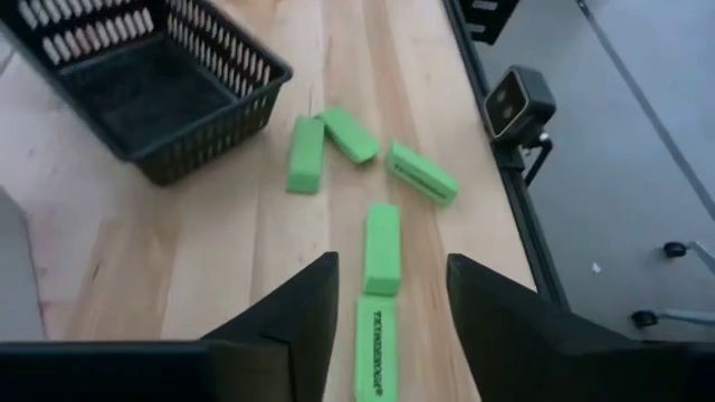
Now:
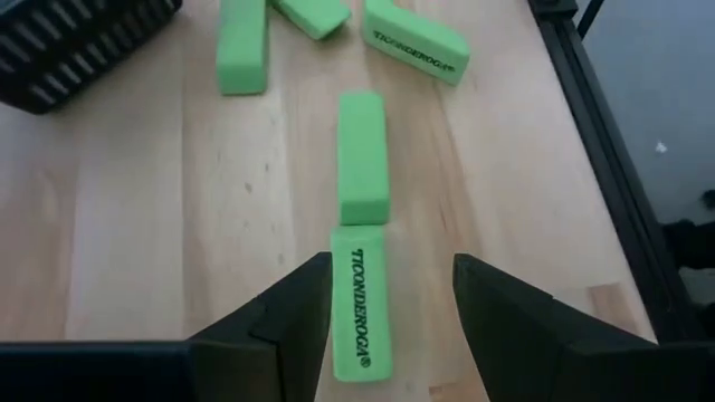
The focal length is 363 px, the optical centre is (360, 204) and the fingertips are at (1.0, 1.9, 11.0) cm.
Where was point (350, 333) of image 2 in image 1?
[370, 370]
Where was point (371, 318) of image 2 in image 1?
[384, 361]
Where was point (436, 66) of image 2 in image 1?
[434, 193]
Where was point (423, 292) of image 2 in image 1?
[419, 348]
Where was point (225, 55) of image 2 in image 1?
[294, 164]
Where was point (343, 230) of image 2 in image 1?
[367, 296]
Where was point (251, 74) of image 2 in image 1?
[312, 180]
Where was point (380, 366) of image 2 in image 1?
[389, 396]
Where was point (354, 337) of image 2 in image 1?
[372, 373]
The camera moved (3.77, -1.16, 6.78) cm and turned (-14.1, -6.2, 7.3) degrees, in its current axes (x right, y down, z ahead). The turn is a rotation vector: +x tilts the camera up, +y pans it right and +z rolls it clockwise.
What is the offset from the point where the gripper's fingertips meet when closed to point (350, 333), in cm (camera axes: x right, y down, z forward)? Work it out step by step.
Match in image 1: (370, 370)
Lens distortion: small
Corrected for the turn = (370, 370) rotated by (14.1, 6.2, -7.3) degrees = (422, 268)
Disparity in x = 422 − 350 = 72 px
Pixels from centre = 422 − 360 = 62 px
Depth = (focal length × move right − pixels from centre × move ahead) ÷ disparity = (363 × 3.77 − 62 × 6.78) ÷ 72 = (1368.51 − 420.36) ÷ 72 = 948.15 ÷ 72 = 13.2 cm
Right of the camera = (x − centre x) × depth ÷ focal length = (350 − 360) × 13.2 ÷ 363 = -0.4 cm
Down from the camera = (y − centre y) × depth ÷ focal length = (333 − 204) × 13.2 ÷ 363 = 4.7 cm
Offset = (right, down, depth) − fingertips = (-0.4, 4.7, 13.2) − (1.0, 1.9, 11.0) = (-1.4, 2.8, 2.2) cm
Between the fingers? no
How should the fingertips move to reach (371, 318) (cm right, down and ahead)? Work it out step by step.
Match in image 1: (384, 361)
Lens distortion: small
Corrected for the turn = (384, 361) rotated by (14.1, 6.2, -7.3) degrees = (434, 259)
Disparity in x = 434 − 371 = 63 px
Pixels from centre = 434 − 360 = 74 px
Depth = (focal length × move right − pixels from centre × move ahead) ÷ disparity = (363 × 3.77 − 74 × 6.78) ÷ 63 = (1368.51 − 501.72) ÷ 63 = 866.79 ÷ 63 = 13.8 cm
Right of the camera = (x − centre x) × depth ÷ focal length = (371 − 360) × 13.8 ÷ 363 = 0.4 cm
Down from the camera = (y − centre y) × depth ÷ focal length = (318 − 204) × 13.8 ÷ 363 = 4.3 cm
Offset = (right, down, depth) − fingertips = (0.4, 4.3, 13.8) − (1.0, 1.9, 11.0) = (-0.6, 2.4, 2.8) cm
Between the fingers? no
